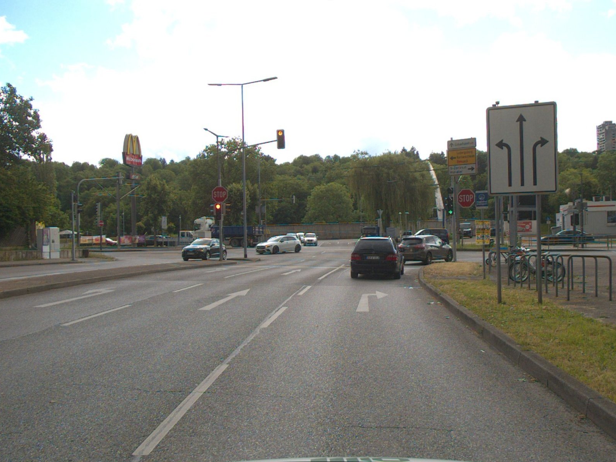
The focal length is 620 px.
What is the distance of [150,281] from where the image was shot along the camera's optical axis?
778 inches

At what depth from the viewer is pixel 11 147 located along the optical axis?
37.8m

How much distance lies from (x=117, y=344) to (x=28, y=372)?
168 cm

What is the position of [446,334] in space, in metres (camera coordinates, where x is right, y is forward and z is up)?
(2.08, 9.29, -1.48)

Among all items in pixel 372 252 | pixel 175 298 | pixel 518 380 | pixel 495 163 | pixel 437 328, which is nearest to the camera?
pixel 518 380

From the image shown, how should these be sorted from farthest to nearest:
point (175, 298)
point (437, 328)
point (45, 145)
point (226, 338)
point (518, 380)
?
point (45, 145) → point (175, 298) → point (437, 328) → point (226, 338) → point (518, 380)

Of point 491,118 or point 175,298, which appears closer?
point 491,118

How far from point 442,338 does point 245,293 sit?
7.80m

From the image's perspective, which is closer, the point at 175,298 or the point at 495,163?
the point at 495,163

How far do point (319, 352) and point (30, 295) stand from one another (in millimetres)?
9926

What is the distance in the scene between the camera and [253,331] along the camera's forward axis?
9646mm

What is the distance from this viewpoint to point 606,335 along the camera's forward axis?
773 cm

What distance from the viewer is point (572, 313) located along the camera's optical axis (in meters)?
10.0

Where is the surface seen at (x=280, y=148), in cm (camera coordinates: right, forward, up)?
(-155, 3470, 436)

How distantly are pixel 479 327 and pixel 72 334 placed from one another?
622 centimetres

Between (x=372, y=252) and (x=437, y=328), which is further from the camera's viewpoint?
(x=372, y=252)

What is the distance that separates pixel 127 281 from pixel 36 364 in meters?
12.8

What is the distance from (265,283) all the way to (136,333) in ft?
33.0

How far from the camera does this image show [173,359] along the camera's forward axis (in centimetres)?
753

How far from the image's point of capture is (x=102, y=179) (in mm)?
50347

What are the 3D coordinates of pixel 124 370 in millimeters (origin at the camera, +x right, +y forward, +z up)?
(-2023, 6948, -1467)

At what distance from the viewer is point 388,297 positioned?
15.0 metres

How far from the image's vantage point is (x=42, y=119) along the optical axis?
39.2m
